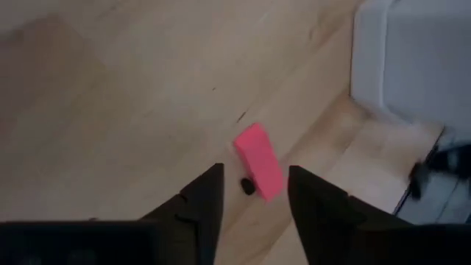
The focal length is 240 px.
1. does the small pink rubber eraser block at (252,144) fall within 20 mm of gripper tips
no
